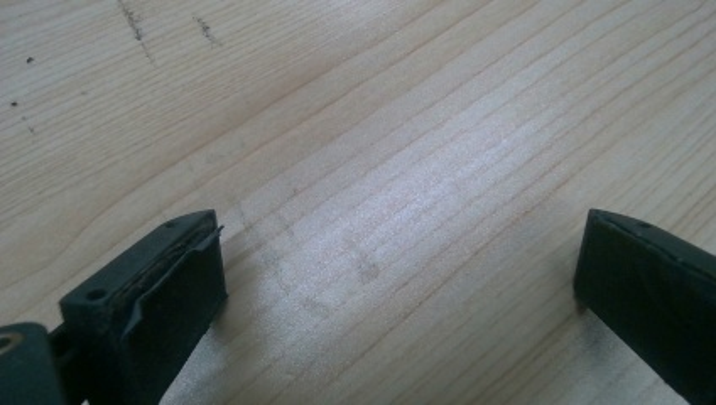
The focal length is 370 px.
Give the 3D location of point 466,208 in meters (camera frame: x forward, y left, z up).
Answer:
(0.106, -0.031, -0.002)

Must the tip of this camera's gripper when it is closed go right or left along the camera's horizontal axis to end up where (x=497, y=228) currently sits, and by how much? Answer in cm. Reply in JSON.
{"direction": "right", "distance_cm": 3.0}

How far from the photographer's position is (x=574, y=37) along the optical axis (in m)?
0.13

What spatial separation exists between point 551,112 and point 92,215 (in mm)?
144

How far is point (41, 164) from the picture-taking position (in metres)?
0.11

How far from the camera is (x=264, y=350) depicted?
3.68 inches

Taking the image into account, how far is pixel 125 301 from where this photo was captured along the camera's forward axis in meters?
0.06

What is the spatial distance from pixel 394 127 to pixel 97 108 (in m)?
0.10

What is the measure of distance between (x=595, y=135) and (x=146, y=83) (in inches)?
5.78

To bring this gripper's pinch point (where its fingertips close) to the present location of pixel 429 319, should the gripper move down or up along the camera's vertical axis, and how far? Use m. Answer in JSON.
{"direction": "down", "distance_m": 0.023}

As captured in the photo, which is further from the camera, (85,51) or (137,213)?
(85,51)

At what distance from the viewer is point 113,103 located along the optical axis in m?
0.12

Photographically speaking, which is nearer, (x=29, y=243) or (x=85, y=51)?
(x=29, y=243)

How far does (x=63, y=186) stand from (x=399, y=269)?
103 millimetres

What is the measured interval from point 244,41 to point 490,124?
0.09m

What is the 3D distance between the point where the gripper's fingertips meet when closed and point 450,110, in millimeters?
42

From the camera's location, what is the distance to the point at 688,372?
6.1cm

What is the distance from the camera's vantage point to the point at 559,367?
0.301 ft

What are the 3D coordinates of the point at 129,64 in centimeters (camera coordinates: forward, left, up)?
(12.4, 7.9, 4.7)

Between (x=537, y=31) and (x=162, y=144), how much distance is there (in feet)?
0.43

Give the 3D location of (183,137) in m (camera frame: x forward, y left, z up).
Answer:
(0.114, 0.055, 0.020)

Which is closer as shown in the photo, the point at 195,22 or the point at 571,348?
the point at 571,348

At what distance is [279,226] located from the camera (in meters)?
0.10

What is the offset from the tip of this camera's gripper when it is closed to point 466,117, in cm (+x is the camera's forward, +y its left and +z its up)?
(0.2, -2.5, 3.5)

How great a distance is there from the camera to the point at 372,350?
93mm
